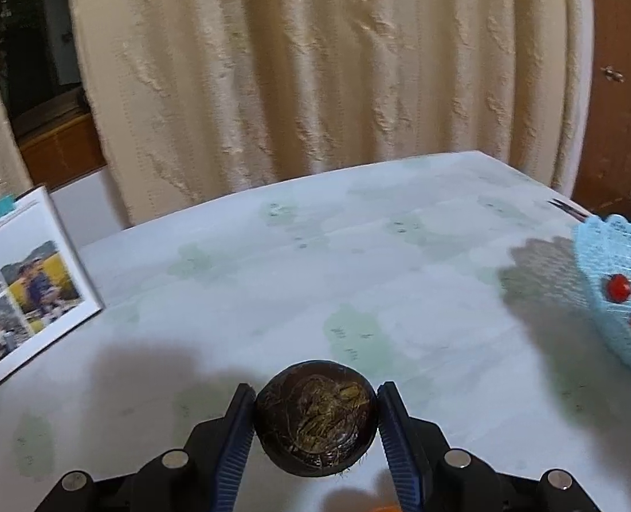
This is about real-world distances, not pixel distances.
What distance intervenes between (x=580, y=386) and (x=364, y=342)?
0.166m

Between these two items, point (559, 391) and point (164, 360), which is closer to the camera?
point (559, 391)

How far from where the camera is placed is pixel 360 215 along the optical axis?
0.390 meters

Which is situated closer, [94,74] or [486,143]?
[94,74]

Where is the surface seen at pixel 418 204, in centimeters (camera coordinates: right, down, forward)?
(12.0, -6.2, 40.0)

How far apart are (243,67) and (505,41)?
1.939 feet

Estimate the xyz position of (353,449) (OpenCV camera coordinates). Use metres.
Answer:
(0.012, 0.060, 0.097)

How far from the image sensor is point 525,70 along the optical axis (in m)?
0.702

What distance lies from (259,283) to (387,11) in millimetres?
526

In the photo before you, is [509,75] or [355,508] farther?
[509,75]

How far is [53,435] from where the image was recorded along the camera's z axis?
0.617ft

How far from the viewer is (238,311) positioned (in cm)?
28.3

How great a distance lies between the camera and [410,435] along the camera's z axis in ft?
0.262

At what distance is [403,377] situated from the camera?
0.215 metres

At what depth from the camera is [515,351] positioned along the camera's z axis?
219 millimetres

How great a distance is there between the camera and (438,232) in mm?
350

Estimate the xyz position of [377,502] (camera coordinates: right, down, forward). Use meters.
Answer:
(0.033, 0.128, 0.149)

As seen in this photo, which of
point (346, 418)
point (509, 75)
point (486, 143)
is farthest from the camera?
point (486, 143)

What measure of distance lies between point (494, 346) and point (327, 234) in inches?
7.85

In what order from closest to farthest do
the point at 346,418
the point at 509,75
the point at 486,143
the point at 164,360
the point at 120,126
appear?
1. the point at 346,418
2. the point at 164,360
3. the point at 120,126
4. the point at 509,75
5. the point at 486,143

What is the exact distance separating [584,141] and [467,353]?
4.887 feet

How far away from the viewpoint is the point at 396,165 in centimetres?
48.0

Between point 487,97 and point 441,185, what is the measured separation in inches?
19.22
